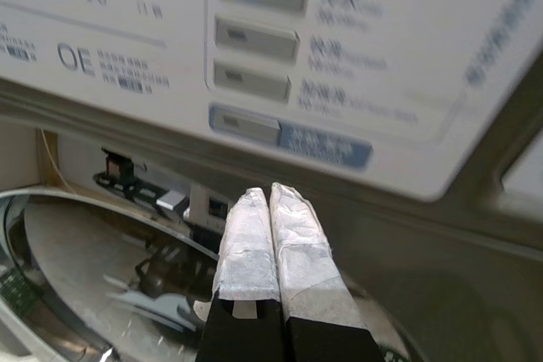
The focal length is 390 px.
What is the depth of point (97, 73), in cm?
15.5
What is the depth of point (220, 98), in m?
0.148
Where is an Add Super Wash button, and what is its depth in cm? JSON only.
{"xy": [330, 148], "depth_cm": 14.7}
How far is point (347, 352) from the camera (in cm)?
7.4
